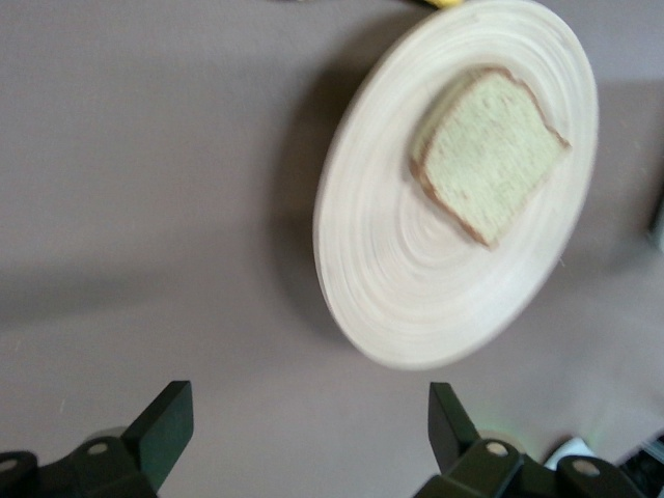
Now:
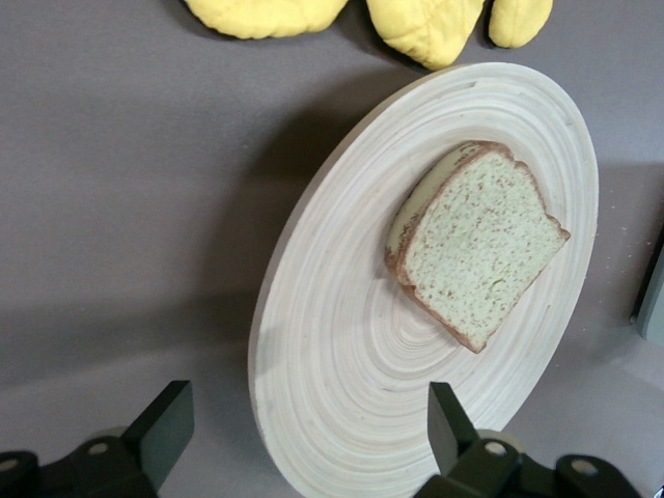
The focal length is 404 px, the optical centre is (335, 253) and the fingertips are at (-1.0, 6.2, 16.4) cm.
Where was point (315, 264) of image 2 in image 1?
[357, 169]
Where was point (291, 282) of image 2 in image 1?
[340, 182]
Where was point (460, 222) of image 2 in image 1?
[469, 134]
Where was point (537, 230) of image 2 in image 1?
[538, 140]
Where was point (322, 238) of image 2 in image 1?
[360, 150]
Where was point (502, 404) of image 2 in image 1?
[514, 300]
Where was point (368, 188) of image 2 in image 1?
[394, 108]
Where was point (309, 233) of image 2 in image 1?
[351, 145]
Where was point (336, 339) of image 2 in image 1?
[374, 231]
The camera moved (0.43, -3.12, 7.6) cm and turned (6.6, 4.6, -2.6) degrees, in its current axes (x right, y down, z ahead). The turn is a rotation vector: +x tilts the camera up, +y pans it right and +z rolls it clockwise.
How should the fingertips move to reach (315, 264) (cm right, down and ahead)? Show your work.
Same point in image 1: (357, 169)
Lens distortion: small
Without the rotation = (357, 169) rotated by (-6.6, -4.6, 2.6) degrees = (327, 217)
Disparity in y = 217 - 264 = -47 px
Pixels from centre = 217 - 253 = -36 px
Depth = (focal length * move down - pixels from centre * move ahead) / disparity = (404 * (-3.12) - (-36) * 7.6) / (-47) = (-1260.48 - (-273.6)) / (-47) = -986.88 / (-47) = 21.0 cm
Right of the camera = (x - centre x) * depth / focal length = (315 - 335) * 21.0 / 404 = -1.0 cm
Down from the camera = (y - centre y) * depth / focal length = (264 - 253) * 21.0 / 404 = 0.6 cm
From the fingertips = (right, down, depth) - fingertips = (-1.0, 0.6, 21.0) - (-1.0, 6.2, 16.4) = (0.0, -5.6, 4.6) cm
Between the fingers? no
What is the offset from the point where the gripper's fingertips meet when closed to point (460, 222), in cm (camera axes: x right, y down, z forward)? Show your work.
Same point in image 1: (469, 134)
Lens distortion: small
Without the rotation = (469, 134) rotated by (-6.6, -4.6, 2.6) degrees = (435, 190)
Disparity in y = 190 - 222 = -32 px
Pixels from centre = 190 - 253 = -63 px
Depth = (focal length * move down - pixels from centre * move ahead) / disparity = (404 * (-3.12) - (-63) * 7.6) / (-32) = (-1260.48 - (-478.8)) / (-32) = -781.68 / (-32) = 24.4 cm
Right of the camera = (x - centre x) * depth / focal length = (460 - 335) * 24.4 / 404 = 7.5 cm
Down from the camera = (y - centre y) * depth / focal length = (222 - 253) * 24.4 / 404 = -1.9 cm
From the fingertips = (right, down, depth) - fingertips = (7.5, -1.9, 24.4) - (-1.0, 6.2, 16.4) = (8.5, -8.1, 8.0) cm
Between the fingers? no
